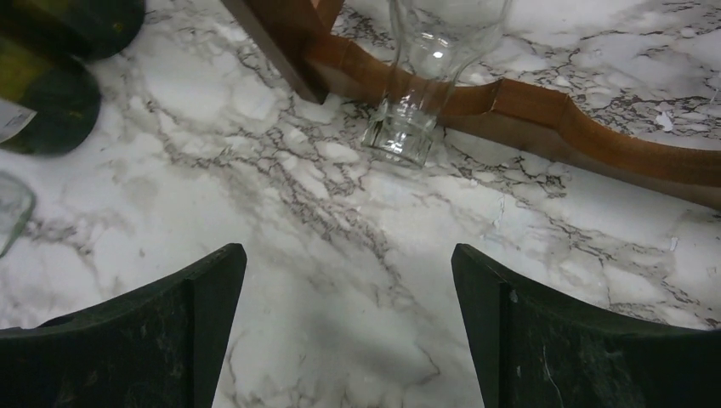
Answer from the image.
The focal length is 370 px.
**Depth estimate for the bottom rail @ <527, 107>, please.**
The camera is 147 mm from the bottom rail @ <527, 107>.

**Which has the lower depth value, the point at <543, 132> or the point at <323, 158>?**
The point at <543, 132> is closer to the camera.

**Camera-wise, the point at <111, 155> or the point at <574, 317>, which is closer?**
That's the point at <574, 317>.

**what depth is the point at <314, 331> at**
Depth: 190 mm.

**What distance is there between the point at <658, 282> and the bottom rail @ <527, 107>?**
I get 98 mm.

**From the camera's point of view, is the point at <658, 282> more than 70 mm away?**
yes

